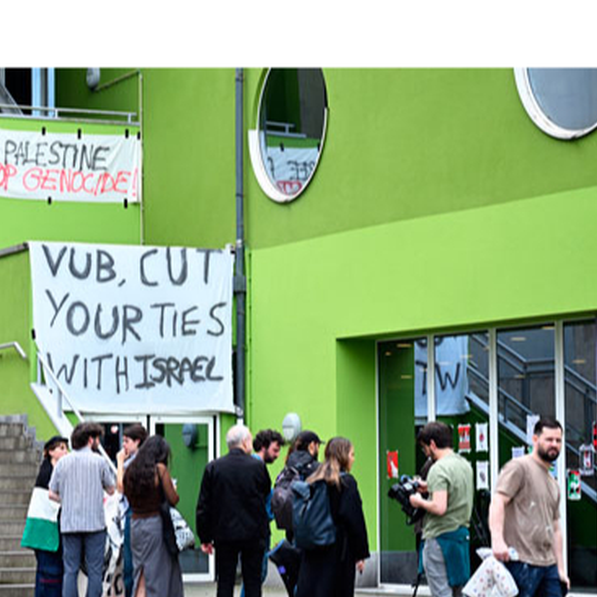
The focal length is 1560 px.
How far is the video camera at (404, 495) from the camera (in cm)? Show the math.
Opposite edges: (409, 476), (409, 523)
Physical size ≈ 34.6 cm
Size in pixels = 523 - 476 = 47 px
Depth = focal length × physical size / size in pixels = 1560 × 34.6 / 47 = 1148.4 cm
